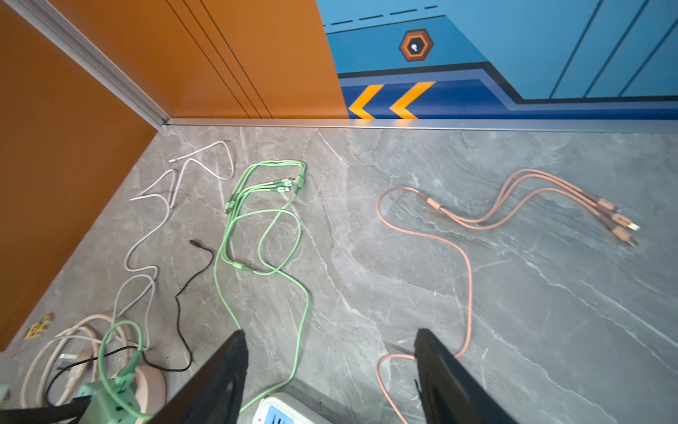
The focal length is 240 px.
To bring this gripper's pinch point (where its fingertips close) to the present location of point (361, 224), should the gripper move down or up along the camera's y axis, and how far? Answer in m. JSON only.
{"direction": "up", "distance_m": 0.026}

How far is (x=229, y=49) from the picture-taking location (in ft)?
1.500

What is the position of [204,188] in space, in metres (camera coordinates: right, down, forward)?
(-0.273, -0.037, 0.513)

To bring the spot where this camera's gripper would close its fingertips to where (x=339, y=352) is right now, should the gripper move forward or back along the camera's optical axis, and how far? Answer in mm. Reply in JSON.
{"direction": "forward", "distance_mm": 204}

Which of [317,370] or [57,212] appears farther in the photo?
[57,212]

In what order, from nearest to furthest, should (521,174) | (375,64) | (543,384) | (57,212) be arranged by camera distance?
(543,384) → (521,174) → (375,64) → (57,212)

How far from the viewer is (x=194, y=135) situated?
618 millimetres

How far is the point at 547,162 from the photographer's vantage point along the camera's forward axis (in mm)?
324

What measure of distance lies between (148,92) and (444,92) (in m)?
0.756

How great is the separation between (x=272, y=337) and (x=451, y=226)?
0.940 feet

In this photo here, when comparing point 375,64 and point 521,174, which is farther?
point 375,64

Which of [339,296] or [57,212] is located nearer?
[339,296]

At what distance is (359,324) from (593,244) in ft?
0.929

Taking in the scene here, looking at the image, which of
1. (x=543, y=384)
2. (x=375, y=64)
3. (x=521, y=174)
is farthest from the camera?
(x=375, y=64)

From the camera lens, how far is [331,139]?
0.466 metres

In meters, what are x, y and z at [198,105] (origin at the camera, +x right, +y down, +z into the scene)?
(-0.358, -0.255, 0.641)

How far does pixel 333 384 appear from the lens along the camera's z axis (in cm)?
28.5

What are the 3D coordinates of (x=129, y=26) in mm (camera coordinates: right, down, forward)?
(-414, -344, 486)

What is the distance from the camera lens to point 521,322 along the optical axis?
259mm

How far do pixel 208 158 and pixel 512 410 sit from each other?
25.03 inches

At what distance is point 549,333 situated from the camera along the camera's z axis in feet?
0.814

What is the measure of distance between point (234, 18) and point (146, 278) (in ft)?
1.524

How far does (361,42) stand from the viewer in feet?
1.201

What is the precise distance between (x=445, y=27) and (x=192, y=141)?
1.940 ft

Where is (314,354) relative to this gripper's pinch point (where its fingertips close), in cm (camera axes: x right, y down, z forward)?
(-2.2, 12.6, 21.1)

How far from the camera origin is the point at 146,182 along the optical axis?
587 millimetres

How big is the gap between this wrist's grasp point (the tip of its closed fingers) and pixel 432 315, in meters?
0.237
